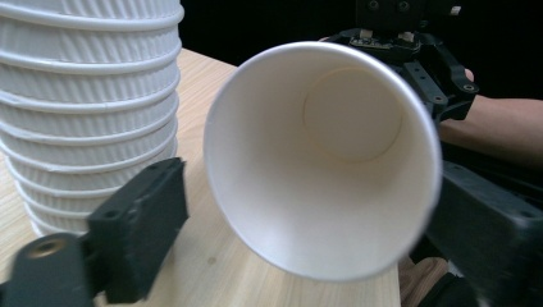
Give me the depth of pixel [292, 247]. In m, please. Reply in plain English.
Measured from the camera, pixel [292, 247] is 0.11 m away.

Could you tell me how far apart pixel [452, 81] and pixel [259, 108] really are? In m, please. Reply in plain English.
Between pixel [452, 81] and pixel [259, 108], the distance is 0.12 m.

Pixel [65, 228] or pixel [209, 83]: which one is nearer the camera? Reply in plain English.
Of pixel [65, 228] and pixel [209, 83], the one in front from the camera's view is pixel [65, 228].

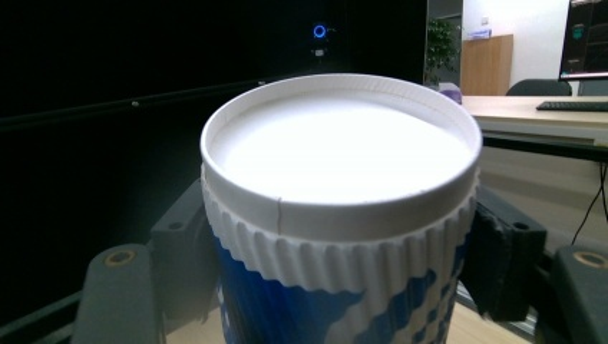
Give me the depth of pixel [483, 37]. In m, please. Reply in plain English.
Measured from the camera, pixel [483, 37] is 4.17 m away.

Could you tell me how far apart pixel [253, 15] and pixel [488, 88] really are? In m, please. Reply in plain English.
Between pixel [253, 15] and pixel [488, 88], the distance is 4.02 m.

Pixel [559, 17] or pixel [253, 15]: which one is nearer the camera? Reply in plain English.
Of pixel [559, 17] and pixel [253, 15], the one in front from the camera's view is pixel [253, 15].

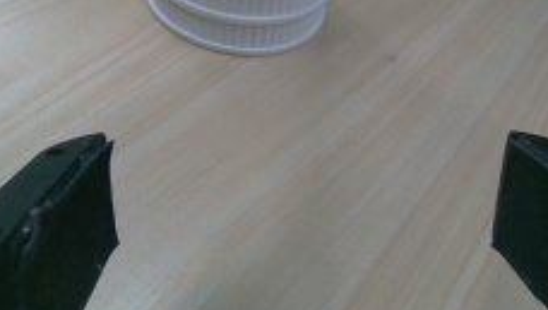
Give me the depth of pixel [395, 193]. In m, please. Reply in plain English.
Measured from the camera, pixel [395, 193] is 0.17 m away.

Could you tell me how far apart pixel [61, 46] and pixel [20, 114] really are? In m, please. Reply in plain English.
Between pixel [61, 46] and pixel [20, 114], the distance is 0.03 m.

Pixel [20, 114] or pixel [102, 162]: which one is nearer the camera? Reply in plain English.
Of pixel [20, 114] and pixel [102, 162], the one in front from the camera's view is pixel [102, 162].

